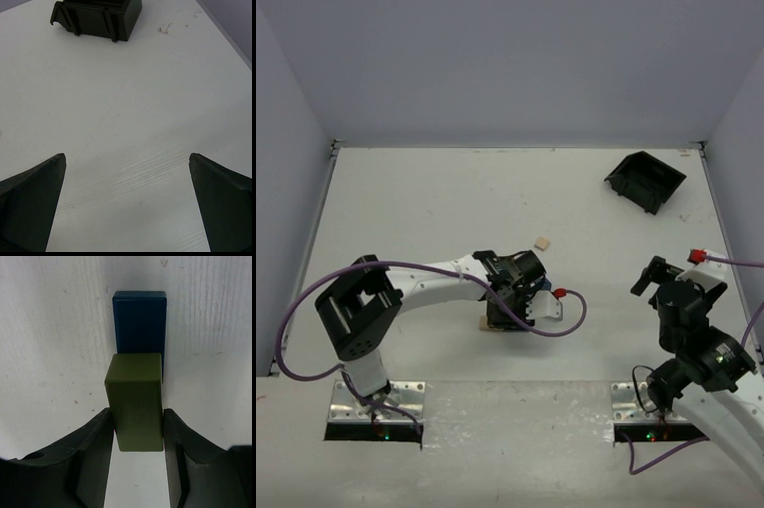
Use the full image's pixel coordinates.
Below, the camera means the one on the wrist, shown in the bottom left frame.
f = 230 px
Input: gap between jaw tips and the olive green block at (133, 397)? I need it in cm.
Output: Looks like 3.0 cm.
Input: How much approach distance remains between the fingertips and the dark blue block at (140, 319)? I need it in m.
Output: About 0.034 m, forward only.
